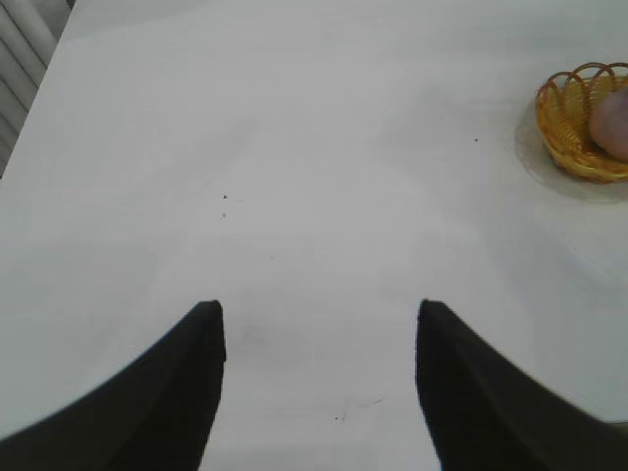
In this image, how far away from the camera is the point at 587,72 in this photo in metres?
0.495

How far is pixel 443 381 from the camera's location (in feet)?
0.338

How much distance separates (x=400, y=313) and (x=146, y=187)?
24.4cm

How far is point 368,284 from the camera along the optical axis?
384mm

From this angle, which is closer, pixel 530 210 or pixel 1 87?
pixel 530 210

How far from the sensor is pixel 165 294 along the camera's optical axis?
1.265ft

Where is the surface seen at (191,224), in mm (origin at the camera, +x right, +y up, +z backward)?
(-107, -1, -422)

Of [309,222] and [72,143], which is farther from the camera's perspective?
[72,143]

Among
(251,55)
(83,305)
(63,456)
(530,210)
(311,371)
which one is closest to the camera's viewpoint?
(63,456)

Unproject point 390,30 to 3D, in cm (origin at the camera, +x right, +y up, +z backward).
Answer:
(7.7, 21.3, -56.6)

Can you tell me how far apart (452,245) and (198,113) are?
0.275 m

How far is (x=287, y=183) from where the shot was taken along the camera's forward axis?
444mm

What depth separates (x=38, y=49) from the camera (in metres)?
0.605

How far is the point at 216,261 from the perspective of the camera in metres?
0.401

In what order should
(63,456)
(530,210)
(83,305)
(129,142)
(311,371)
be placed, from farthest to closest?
1. (129,142)
2. (530,210)
3. (83,305)
4. (311,371)
5. (63,456)

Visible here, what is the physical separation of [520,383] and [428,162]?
38.1cm

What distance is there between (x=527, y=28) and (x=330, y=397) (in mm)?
455

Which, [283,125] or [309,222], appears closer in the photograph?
[309,222]

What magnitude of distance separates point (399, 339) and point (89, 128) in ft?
1.160

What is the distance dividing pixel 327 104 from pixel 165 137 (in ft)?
0.521

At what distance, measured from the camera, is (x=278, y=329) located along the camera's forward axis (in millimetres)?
367

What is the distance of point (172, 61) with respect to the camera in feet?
1.794

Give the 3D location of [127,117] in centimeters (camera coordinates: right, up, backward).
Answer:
(-18.9, 10.3, -49.8)
